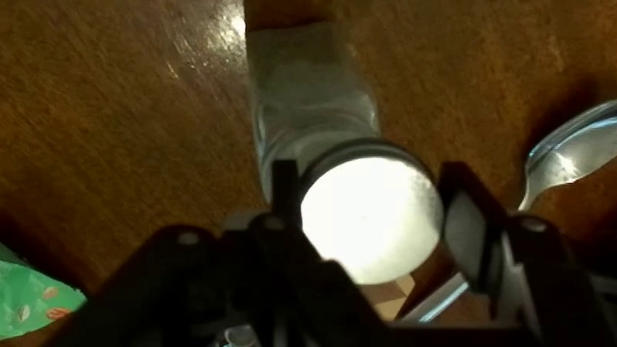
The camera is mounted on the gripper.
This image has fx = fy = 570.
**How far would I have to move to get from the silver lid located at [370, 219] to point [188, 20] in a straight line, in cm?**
13.9 centimeters

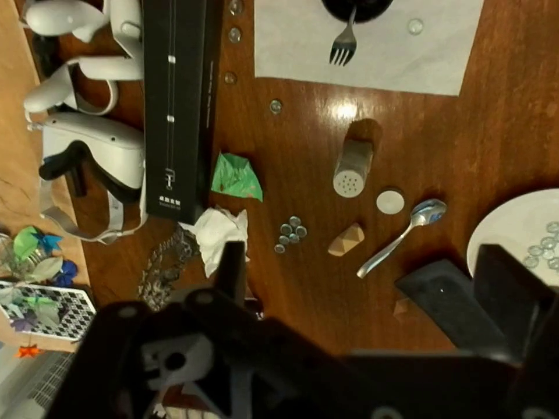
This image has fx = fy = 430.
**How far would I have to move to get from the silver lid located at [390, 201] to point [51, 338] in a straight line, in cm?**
92.8 centimeters

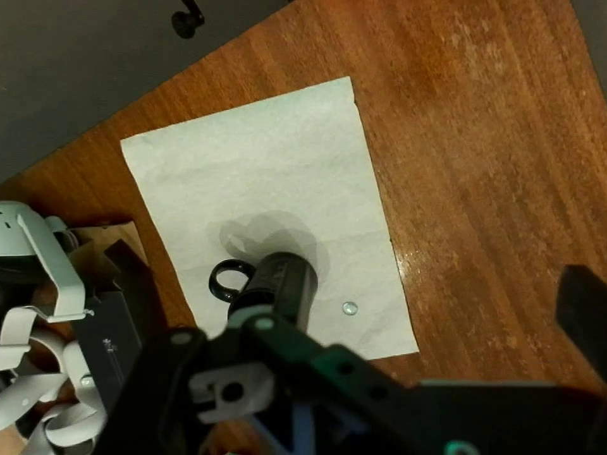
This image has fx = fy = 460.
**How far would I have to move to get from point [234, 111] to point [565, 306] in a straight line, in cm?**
43.4 centimeters

